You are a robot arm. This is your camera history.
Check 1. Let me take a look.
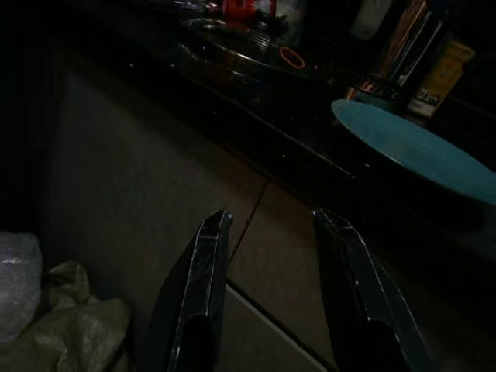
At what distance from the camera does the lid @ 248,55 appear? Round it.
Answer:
46 cm
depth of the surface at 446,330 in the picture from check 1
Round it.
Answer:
29 cm
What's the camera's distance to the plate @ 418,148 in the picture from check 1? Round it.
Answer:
37 cm
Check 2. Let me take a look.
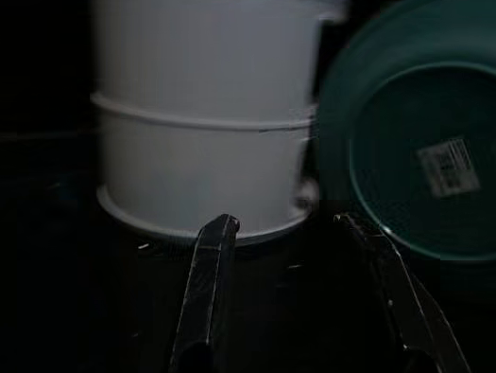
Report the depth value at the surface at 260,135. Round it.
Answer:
30 cm
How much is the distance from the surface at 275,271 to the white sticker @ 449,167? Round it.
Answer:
15 cm
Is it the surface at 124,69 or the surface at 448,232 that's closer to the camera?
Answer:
the surface at 448,232
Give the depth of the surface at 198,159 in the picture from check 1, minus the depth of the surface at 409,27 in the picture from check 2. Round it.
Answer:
14 cm
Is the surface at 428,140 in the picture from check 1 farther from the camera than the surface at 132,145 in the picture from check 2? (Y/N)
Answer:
Y
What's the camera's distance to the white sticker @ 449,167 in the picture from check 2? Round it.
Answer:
25 cm
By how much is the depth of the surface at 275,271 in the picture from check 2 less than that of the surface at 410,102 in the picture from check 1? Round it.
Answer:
24 cm
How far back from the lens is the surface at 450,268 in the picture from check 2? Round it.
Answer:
26 cm
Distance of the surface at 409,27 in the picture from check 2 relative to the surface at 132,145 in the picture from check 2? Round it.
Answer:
22 cm
